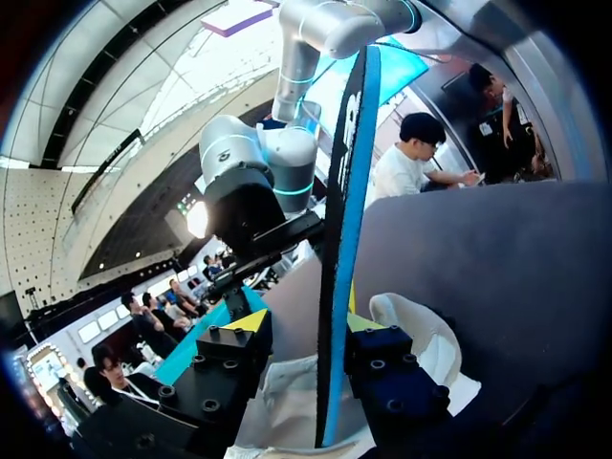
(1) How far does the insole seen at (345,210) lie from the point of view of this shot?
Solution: 7.1 cm
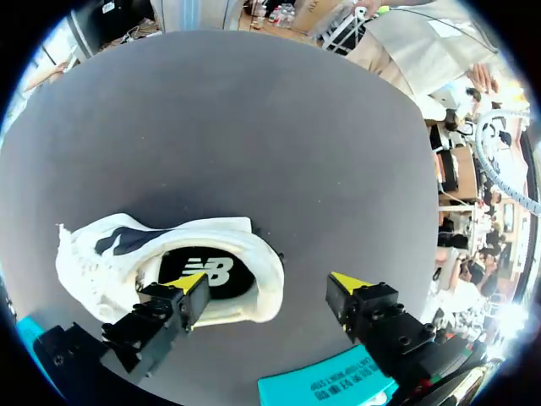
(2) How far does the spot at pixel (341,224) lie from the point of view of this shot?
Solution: 25.0 cm
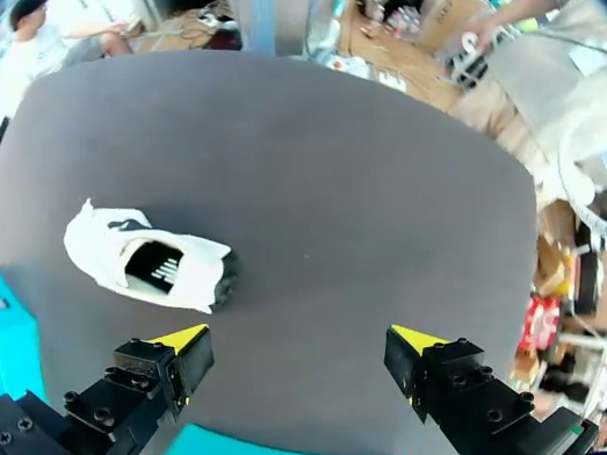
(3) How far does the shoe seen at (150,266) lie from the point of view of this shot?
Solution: 26.5 cm
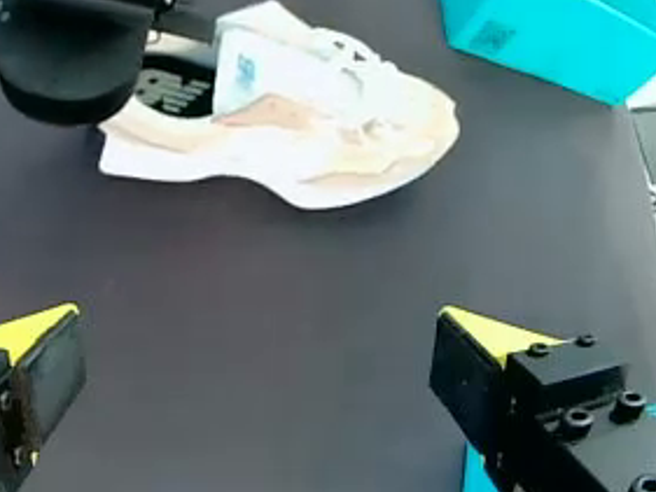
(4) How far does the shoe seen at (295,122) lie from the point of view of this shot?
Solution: 31.6 cm
